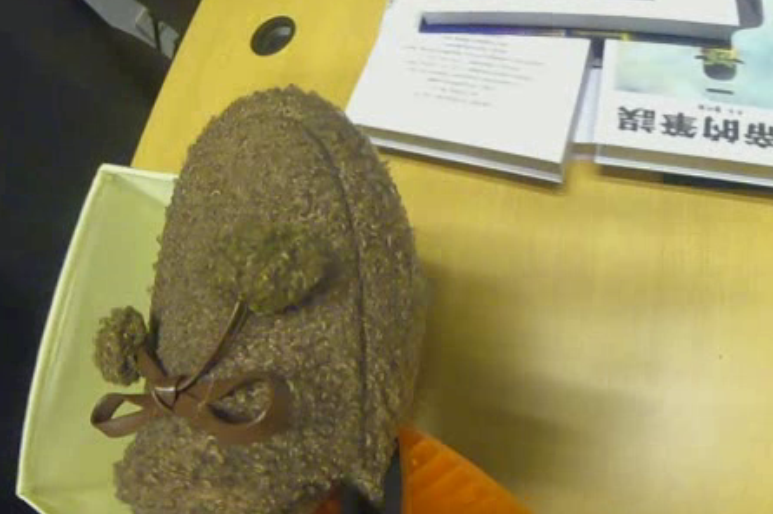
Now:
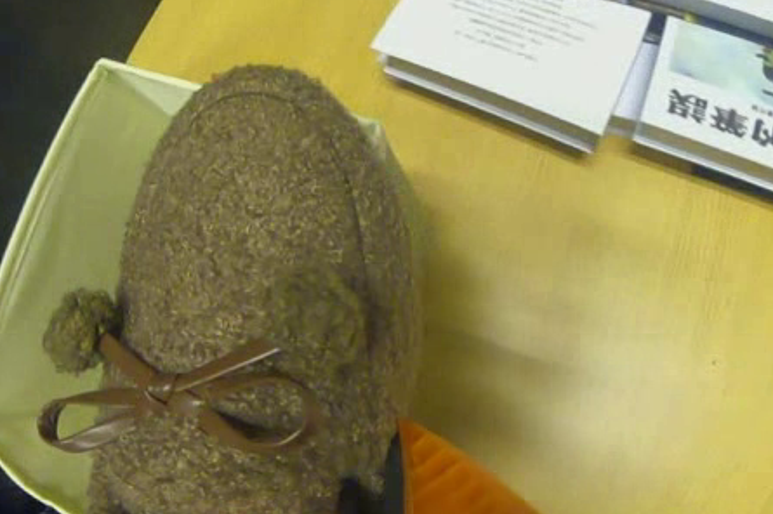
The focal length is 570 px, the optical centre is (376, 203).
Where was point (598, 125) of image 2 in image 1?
[558, 155]
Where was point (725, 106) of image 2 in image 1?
[672, 112]
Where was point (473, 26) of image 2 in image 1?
[430, 85]
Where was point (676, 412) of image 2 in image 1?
[694, 409]
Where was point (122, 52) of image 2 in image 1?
[124, 158]
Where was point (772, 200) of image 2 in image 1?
[743, 191]
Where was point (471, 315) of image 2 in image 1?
[480, 348]
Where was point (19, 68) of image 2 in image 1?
[34, 176]
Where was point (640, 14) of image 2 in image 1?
[580, 43]
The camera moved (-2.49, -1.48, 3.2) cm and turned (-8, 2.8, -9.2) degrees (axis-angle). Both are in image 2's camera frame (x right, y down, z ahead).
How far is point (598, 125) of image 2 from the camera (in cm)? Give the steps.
Match in image 1: (558, 155)
Lens distortion: too large to triangulate
Depth ≈ 32.0 cm
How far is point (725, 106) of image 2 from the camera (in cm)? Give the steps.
Match in image 1: (672, 112)
Lens distortion: too large to triangulate
Depth ≈ 29.8 cm
